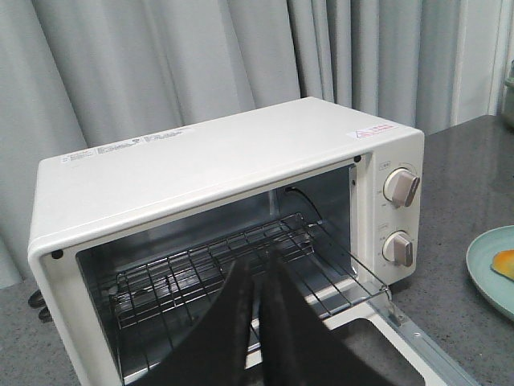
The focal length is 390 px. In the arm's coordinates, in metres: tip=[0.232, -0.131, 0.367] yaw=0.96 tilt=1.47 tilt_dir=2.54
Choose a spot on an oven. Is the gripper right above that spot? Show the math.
Oven: pixel (145, 220)
Spot straight below the gripper: below the image
Gap right in the image: about -0.088 m
Gap up in the image: about 0.162 m
Image right, in the arm's axes = (cos(yaw), sin(yaw)) = (cos(0.96), sin(0.96)) = (0.574, 0.819)
Image up, in the arm's axes = (-sin(yaw), cos(yaw)) = (-0.819, 0.574)
Move = gap right * image right + gap up * image up = -0.088 * (0.574, 0.819) + 0.162 * (-0.819, 0.574) = (-0.183, 0.021) m
Goal = tip + move = (0.232, -0.131) + (-0.183, 0.021) = (0.049, -0.110) m
Distance to move = sqrt((-0.183)^2 + 0.021^2) = 0.184 m
Lined up (within 0.02 m)? 0.184 >= 0.02, so no
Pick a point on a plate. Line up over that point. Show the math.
Plate: pixel (495, 285)
Spot straight below the gripper: below the image
Gap right in the image: about 0.249 m
Gap up in the image: about 0.257 m
Image right, in the arm's axes = (cos(yaw), sin(yaw)) = (cos(0.96), sin(0.96)) = (0.574, 0.819)
Image up, in the arm's axes = (-sin(yaw), cos(yaw)) = (-0.819, 0.574)
Move = gap right * image right + gap up * image up = 0.249 * (0.574, 0.819) + 0.257 * (-0.819, 0.574) = (-0.068, 0.351) m
Goal = tip + move = (0.232, -0.131) + (-0.068, 0.351) = (0.164, 0.220) m
Distance to move = sqrt((-0.068)^2 + 0.351^2) = 0.358 m
Lined up before moving (within 0.02 m)? 0.358 >= 0.02, so no
